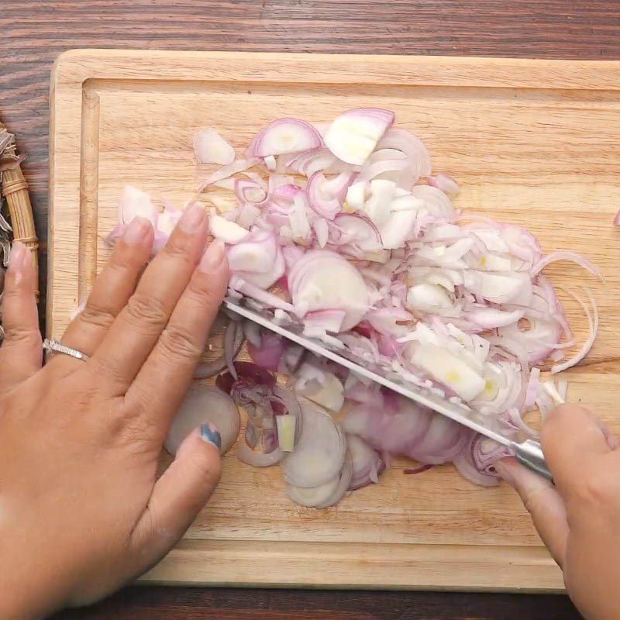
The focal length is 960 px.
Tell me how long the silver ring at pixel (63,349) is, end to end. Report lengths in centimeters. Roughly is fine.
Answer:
2
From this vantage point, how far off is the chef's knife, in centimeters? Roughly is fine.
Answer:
40
